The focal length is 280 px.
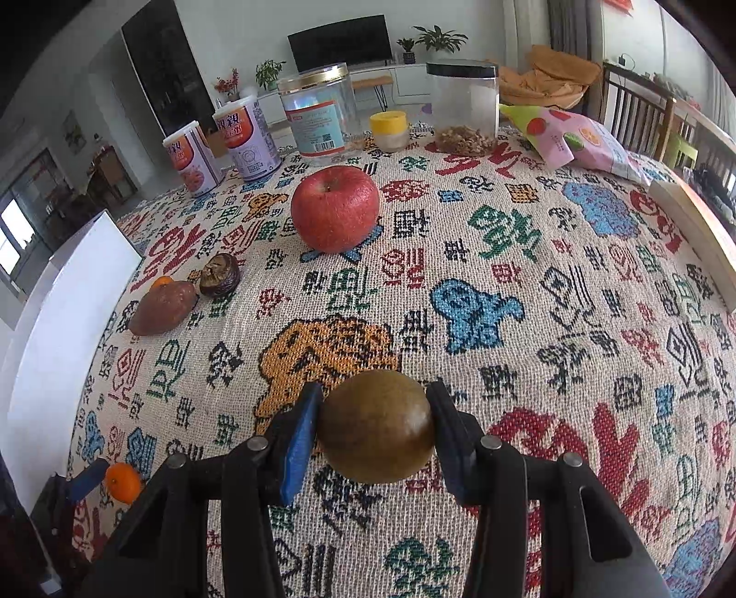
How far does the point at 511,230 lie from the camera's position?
202mm

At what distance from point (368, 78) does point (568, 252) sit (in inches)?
100.57

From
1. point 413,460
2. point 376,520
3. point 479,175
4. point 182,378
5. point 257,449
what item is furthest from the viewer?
point 479,175

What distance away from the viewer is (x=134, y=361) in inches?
7.75

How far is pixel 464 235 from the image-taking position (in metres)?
0.206

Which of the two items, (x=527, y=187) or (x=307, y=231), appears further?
(x=527, y=187)

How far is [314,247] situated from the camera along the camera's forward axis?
208 mm

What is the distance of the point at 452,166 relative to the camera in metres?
0.272

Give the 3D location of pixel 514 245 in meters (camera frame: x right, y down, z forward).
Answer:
(0.109, -0.054, 0.192)

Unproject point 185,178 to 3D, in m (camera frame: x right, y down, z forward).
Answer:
(-0.292, -0.215, 0.334)

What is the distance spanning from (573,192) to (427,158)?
17.2 cm

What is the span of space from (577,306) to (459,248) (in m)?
0.096

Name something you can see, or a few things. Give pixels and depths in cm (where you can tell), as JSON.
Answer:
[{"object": "clear jar", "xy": [320, 115]}, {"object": "brown-green round fruit", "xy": [376, 426], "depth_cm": 8.9}, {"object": "book", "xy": [699, 230]}, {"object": "nut jar", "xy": [463, 108], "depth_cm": 24.4}, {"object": "dark wrinkled fruit", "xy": [220, 275], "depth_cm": 20.3}, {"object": "sweet potato", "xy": [162, 307], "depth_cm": 18.5}]

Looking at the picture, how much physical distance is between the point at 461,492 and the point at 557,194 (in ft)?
0.928

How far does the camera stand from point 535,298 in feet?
0.531

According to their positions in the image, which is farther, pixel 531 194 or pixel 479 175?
pixel 479 175

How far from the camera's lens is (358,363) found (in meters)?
0.162

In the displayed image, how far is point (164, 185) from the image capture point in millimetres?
2266
